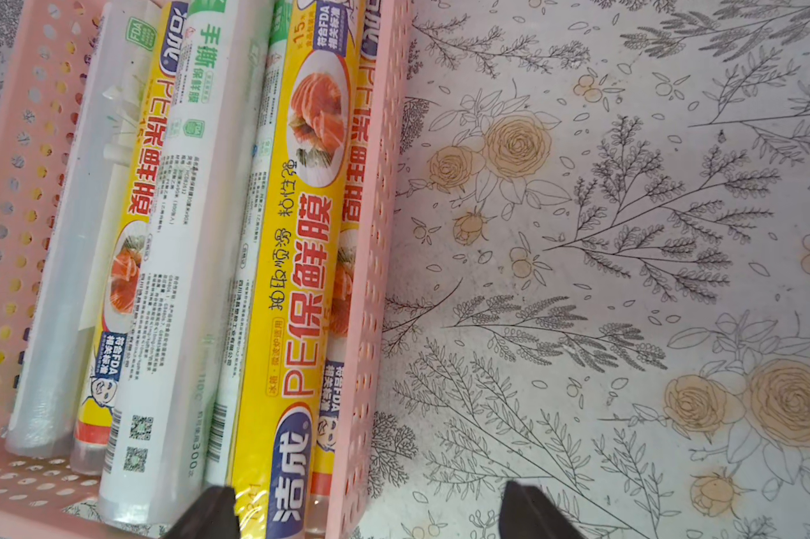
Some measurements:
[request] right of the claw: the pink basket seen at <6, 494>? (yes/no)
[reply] no
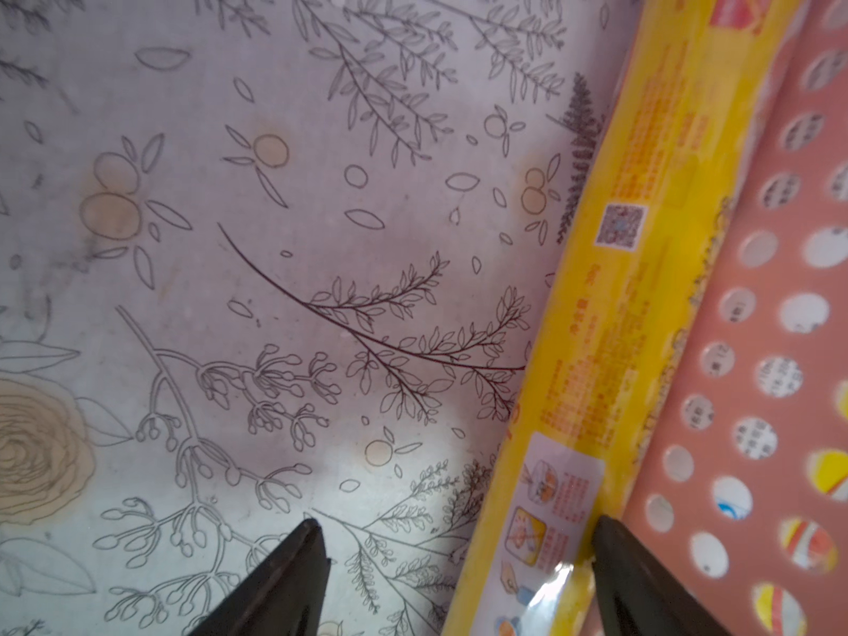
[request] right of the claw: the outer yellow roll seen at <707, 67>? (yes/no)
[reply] yes
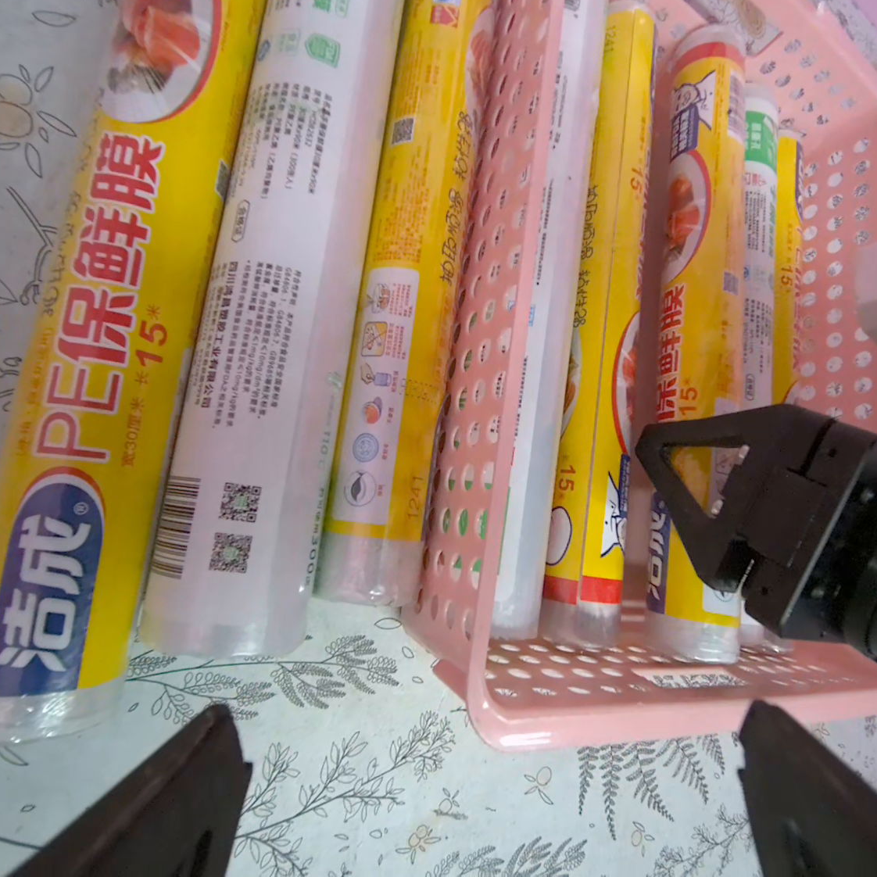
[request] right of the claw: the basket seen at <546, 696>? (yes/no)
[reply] yes
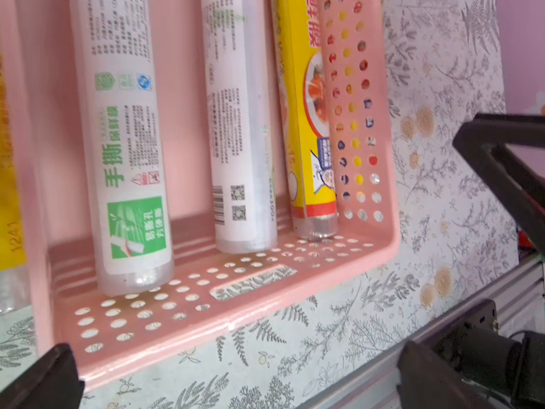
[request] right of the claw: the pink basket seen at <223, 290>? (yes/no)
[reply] no
